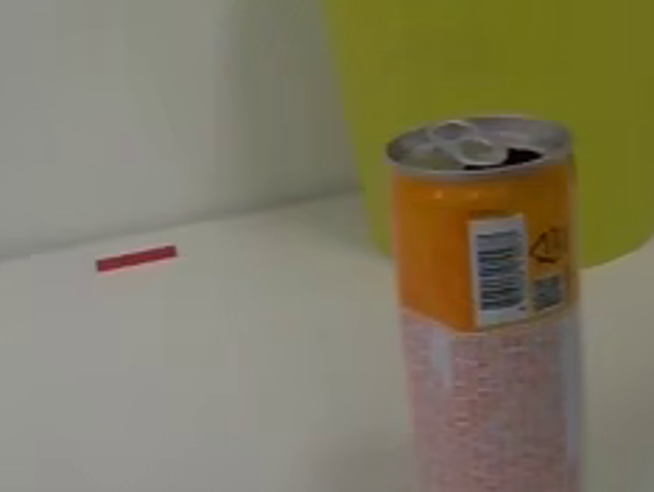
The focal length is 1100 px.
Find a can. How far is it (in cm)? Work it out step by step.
Pixel: (484, 239)
Edges: (408, 354), (580, 341)
Size in pixels = √((580 - 408)² + (354 - 341)²) = 172 px
Physical size ≈ 4.9 cm
Depth = focal length · physical size / size in pixels = 1100 · 4.9 / 172 = 31.3 cm
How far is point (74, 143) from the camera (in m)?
0.64
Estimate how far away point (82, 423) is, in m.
0.46
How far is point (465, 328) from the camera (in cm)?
30.0
